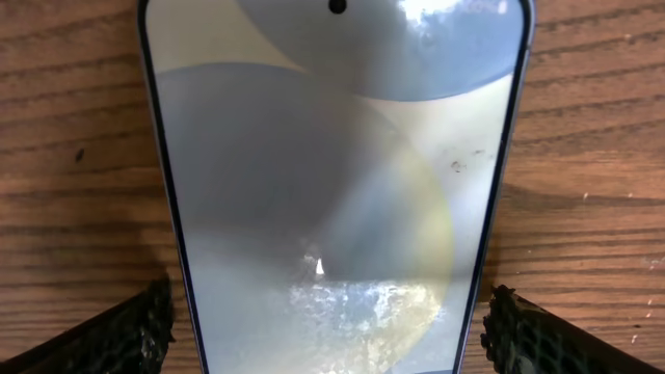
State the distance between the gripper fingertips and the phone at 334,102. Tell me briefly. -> Measured at the fingertips, my distance to the phone at 334,102 is 5.7 centimetres.
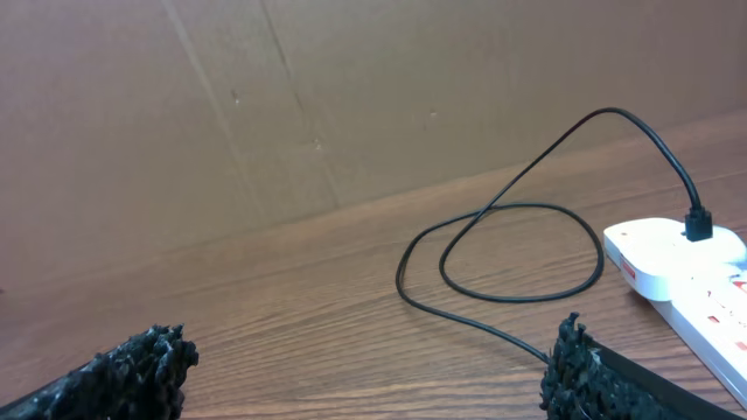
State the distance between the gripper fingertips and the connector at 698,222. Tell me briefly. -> Measured at the fingertips, my distance to the connector at 698,222 is 28.0 centimetres.
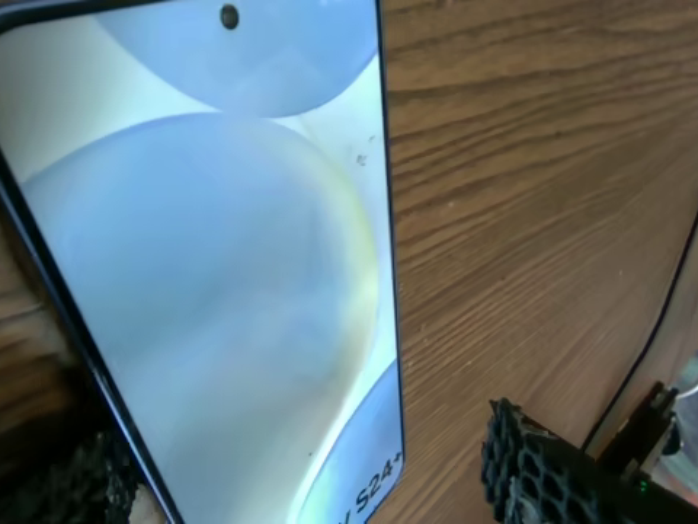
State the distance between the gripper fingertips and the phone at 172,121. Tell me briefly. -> Measured at the fingertips, my distance to the phone at 172,121 is 6.4 centimetres.
